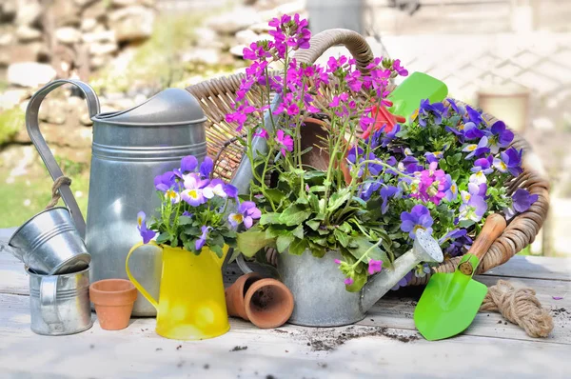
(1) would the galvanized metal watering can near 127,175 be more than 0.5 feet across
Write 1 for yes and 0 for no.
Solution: 1
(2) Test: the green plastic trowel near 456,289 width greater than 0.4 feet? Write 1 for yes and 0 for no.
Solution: 0
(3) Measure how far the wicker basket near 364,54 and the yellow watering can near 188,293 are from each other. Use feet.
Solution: 2 feet
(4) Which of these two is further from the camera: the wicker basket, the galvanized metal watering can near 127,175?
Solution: the wicker basket
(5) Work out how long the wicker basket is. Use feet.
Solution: 2 feet
